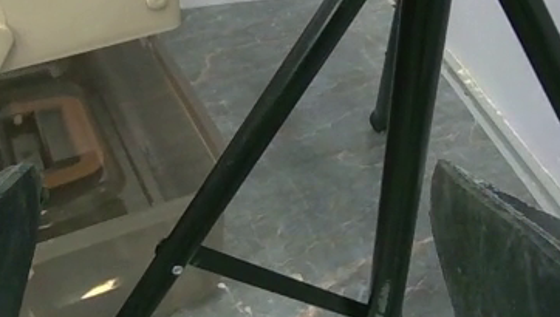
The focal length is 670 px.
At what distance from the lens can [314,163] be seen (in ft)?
1.71

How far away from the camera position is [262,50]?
0.64 metres

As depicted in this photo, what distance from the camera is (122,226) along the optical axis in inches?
13.12

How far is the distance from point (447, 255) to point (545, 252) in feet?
0.15

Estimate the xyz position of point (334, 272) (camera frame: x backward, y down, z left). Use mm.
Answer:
(-440, 73, -34)

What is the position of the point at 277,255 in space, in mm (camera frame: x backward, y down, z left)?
(-451, 64, 2)

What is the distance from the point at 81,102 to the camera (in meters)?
0.57

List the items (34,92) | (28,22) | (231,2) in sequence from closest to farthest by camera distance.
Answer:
(28,22)
(34,92)
(231,2)

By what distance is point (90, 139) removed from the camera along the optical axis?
535mm

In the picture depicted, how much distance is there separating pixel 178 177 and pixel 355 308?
18.9 cm

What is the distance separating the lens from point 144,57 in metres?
0.63

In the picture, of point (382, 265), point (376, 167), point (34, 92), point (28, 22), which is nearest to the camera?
point (28, 22)

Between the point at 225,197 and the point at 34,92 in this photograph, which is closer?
the point at 225,197

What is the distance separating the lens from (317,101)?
22.87 inches

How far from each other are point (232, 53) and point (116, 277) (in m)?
0.33

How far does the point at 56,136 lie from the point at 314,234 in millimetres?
230

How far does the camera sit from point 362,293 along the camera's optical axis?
429 mm

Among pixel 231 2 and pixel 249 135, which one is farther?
pixel 231 2

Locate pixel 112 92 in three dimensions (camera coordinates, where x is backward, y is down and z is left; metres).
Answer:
(-0.591, -0.060, 0.151)

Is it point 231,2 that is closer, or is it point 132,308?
point 132,308

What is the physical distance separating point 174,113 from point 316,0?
24.1cm

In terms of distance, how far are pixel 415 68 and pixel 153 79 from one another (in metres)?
0.38

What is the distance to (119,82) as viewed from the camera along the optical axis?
1.976 feet
